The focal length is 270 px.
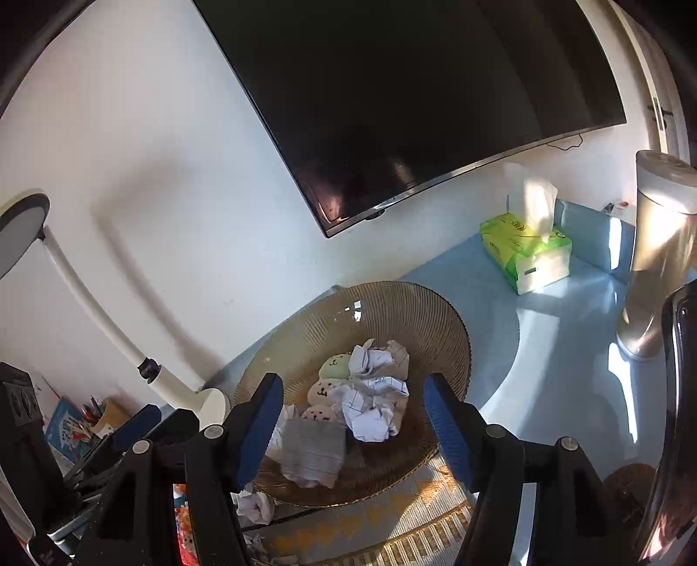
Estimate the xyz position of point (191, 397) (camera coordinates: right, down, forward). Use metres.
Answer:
(-0.278, 0.154, 0.389)

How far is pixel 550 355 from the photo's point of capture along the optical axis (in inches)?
9.04

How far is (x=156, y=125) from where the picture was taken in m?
0.24

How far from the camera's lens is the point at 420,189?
0.29m

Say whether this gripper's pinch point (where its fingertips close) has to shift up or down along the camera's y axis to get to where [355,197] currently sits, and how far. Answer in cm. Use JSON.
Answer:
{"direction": "up", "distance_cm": 16.0}

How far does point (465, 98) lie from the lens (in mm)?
243

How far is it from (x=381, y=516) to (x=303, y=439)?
10.4 centimetres

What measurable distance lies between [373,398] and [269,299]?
0.859ft

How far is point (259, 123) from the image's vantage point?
11.36 inches

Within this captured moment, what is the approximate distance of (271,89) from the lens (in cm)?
19.9

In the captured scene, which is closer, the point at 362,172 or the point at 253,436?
the point at 253,436

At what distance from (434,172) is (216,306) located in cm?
37.7

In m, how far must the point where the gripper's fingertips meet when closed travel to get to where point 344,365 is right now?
0.19

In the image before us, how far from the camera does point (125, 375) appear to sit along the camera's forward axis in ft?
1.30

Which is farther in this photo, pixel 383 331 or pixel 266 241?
pixel 266 241

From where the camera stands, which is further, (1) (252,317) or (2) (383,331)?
(1) (252,317)

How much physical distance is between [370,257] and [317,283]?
0.10m

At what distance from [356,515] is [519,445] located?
0.691 feet

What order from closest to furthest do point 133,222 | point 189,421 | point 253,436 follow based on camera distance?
point 253,436, point 189,421, point 133,222

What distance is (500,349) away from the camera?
0.27 m

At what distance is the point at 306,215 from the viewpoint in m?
0.37

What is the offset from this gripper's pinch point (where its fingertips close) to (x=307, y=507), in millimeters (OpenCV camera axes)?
(-34, 109, 27)

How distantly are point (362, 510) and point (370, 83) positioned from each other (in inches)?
17.26

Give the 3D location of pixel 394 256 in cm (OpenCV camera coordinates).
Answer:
(7.1, -8.9, 44.4)

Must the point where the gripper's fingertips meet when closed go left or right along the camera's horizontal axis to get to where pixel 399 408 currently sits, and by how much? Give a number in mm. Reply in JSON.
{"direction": "right", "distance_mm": 41}

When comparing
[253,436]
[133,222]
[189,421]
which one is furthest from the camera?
[133,222]

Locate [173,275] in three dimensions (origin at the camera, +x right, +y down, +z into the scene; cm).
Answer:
(-28.0, -5.2, 35.3)
